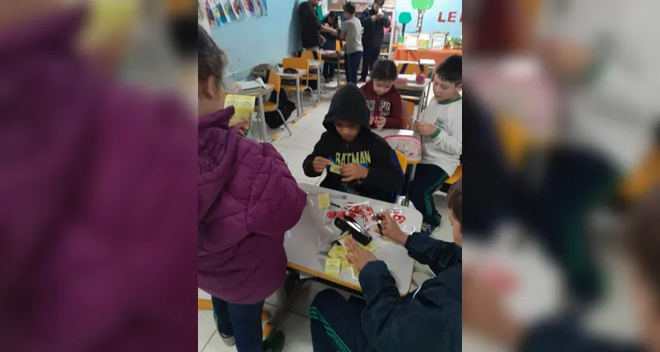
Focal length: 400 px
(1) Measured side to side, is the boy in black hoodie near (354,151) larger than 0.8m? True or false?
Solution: False.
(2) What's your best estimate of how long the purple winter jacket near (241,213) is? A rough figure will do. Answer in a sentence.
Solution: The real-world length of the purple winter jacket near (241,213) comes to approximately 0.5m.
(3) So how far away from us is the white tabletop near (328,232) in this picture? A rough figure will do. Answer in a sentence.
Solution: The z-distance from the camera to the white tabletop near (328,232) is 1.5m.
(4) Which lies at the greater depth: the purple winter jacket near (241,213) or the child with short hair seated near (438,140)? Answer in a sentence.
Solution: From the camera's viewpoint, the farther of the purple winter jacket near (241,213) and the child with short hair seated near (438,140) is the child with short hair seated.
